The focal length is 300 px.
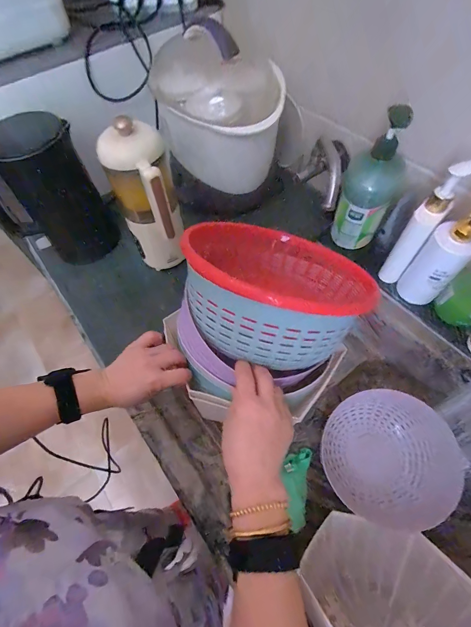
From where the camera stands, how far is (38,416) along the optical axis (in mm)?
332

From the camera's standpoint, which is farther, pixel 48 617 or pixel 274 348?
pixel 274 348

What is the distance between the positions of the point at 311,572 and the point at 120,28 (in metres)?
1.11

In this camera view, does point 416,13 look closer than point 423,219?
No

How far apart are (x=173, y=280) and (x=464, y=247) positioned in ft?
1.80

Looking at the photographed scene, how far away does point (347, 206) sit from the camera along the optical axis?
58.1 centimetres

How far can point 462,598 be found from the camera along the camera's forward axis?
1.505 ft

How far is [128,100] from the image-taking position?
2.283 feet

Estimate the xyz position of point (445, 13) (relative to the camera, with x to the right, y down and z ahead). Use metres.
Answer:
(0.419, -0.598, 0.660)

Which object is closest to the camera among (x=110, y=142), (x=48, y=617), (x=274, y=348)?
(x=48, y=617)

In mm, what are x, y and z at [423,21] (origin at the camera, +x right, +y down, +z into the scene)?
(380, -591, 668)

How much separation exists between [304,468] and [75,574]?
53.6cm

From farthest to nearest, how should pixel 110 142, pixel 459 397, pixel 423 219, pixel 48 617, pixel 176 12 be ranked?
pixel 176 12 > pixel 459 397 > pixel 423 219 > pixel 110 142 > pixel 48 617

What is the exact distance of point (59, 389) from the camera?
1.145 ft

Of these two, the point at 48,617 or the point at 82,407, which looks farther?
the point at 82,407

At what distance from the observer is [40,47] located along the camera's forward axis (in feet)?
2.16

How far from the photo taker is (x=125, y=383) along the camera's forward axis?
1.230ft

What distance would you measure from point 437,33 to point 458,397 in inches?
29.91

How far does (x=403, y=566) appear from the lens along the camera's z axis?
525 mm

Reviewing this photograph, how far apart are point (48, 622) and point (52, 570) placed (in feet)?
0.10

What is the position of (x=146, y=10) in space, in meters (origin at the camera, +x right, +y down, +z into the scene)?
(-0.194, -0.646, 0.682)

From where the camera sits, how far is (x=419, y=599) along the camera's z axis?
1.609 ft

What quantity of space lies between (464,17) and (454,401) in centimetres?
77.5
